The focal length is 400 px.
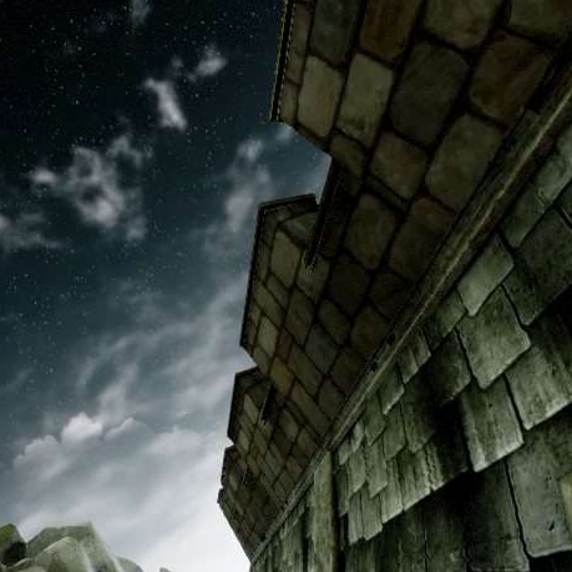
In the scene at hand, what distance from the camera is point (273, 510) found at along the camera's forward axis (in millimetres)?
8049

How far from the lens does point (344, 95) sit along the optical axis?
2.73 meters

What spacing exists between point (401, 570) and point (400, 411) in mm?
933

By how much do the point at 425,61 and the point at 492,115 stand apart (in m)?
0.48

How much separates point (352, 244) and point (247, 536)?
1081 centimetres

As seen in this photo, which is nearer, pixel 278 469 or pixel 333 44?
pixel 333 44

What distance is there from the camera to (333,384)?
434 centimetres

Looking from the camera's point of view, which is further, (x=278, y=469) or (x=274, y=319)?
(x=278, y=469)

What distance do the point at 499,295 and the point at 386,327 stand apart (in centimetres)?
138

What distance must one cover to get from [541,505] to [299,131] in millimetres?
2751

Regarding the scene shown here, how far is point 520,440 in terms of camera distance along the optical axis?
1.75m

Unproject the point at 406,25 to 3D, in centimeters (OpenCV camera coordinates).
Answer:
(65, -143, 220)

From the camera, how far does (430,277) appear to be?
2.74 metres

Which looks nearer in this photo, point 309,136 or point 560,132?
point 560,132

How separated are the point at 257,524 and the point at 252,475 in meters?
2.15

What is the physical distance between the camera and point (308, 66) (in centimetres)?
287

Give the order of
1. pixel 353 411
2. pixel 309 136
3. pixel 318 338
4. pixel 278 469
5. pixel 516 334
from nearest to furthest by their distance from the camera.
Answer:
pixel 516 334, pixel 309 136, pixel 353 411, pixel 318 338, pixel 278 469

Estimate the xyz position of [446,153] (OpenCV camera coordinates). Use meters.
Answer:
(0.90, -0.75, 2.32)

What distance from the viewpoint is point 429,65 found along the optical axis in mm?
2201

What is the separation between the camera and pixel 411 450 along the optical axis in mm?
2719

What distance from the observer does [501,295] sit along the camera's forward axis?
6.47 ft

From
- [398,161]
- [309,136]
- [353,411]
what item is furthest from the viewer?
[353,411]

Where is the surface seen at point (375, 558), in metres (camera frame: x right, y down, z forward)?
(0.64, 1.99, 3.03)
